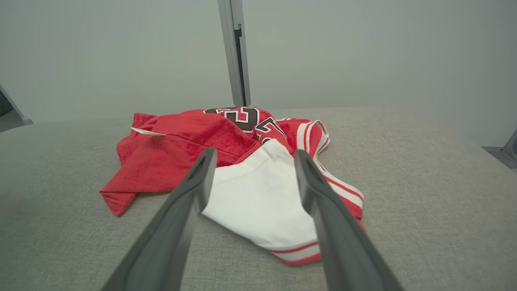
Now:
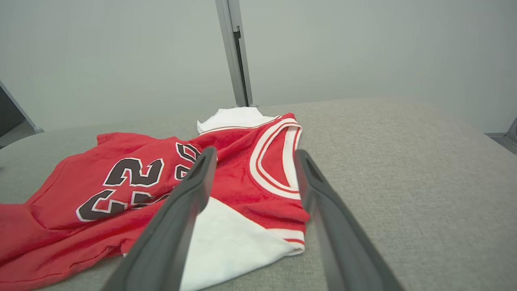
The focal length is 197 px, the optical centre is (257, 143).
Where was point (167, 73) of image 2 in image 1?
[164, 69]
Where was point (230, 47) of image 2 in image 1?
[230, 46]
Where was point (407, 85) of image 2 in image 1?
[408, 94]
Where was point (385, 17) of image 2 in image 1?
[391, 24]
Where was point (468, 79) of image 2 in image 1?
[469, 92]
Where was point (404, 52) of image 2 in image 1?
[407, 61]
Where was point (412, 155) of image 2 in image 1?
[417, 174]
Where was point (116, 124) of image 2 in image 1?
[107, 122]
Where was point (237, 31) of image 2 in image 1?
[238, 29]
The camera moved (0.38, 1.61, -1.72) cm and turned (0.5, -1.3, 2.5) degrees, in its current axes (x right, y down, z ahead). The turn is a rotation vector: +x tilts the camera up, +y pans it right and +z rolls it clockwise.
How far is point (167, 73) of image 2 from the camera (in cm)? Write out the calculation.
In image 1: (164, 69)
Lens distortion: small
Without the rotation = (164, 69) rotated by (-0.5, 1.3, -2.5) degrees = (167, 76)
Disparity in y = 76 - 73 = 3 px, too small to triangulate
Estimated depth ≈ 68.5 cm
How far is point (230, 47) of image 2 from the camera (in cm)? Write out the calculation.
In image 1: (230, 46)
Lens distortion: small
Without the rotation = (230, 46) rotated by (-0.5, 1.3, -2.5) degrees = (231, 50)
Disparity in y = 50 - 47 = 3 px, too small to triangulate
Estimated depth ≈ 62.6 cm
